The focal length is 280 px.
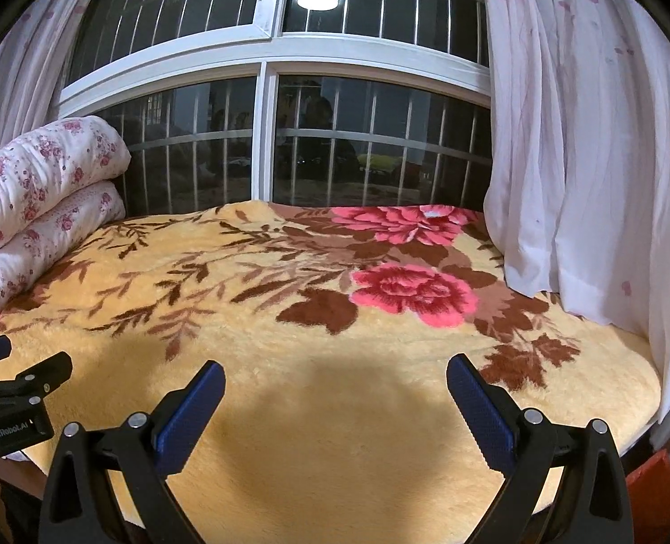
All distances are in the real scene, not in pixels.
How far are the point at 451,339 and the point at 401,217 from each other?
17.07 inches

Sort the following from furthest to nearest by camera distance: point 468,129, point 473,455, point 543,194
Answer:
point 468,129 → point 543,194 → point 473,455

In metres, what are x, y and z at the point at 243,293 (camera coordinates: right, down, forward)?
(-0.129, 0.030, 0.371)

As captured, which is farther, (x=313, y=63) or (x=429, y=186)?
(x=429, y=186)

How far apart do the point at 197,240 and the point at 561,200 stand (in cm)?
78.1

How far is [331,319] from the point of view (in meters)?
0.345

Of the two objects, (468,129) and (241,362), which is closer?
(241,362)

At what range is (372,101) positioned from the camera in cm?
69.6

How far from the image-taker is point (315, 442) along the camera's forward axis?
167mm

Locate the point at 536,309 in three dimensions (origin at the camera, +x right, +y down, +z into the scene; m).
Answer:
(0.354, 0.062, 0.387)

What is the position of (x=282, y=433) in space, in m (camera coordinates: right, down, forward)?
(-0.038, 0.115, 0.171)

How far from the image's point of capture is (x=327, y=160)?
2.555 ft

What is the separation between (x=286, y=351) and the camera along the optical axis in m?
0.283

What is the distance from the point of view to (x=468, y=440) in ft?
0.542

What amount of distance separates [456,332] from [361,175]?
23.73 inches

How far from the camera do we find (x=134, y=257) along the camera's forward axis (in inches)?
16.81

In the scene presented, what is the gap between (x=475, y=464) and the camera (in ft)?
0.477

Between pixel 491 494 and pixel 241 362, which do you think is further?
pixel 241 362

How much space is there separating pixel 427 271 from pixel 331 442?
0.368m

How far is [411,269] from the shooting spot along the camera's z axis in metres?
0.479

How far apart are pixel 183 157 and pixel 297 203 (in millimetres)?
419

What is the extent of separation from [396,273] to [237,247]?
0.295 metres

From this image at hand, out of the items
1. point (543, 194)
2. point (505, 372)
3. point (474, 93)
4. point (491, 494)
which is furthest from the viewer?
point (474, 93)
